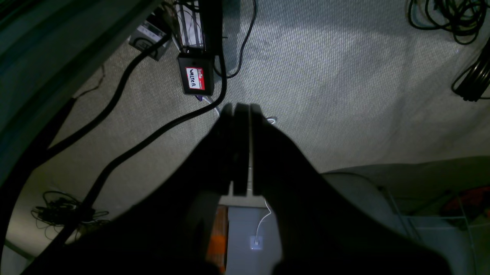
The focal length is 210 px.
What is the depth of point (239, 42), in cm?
62.3
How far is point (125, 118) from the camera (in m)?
0.878
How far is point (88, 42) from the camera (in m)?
0.154
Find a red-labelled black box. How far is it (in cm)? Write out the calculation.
Position in the image: (195, 78)
Opposite edges: (195, 54), (196, 95)
Span in pixels = sqrt((196 - 195)^2 + (95 - 54)^2) = 41 px
Actual span ≈ 12.6 cm
Distance = focal length * actual span / span in pixels = 210 * 12.6 / 41 = 64.5 cm
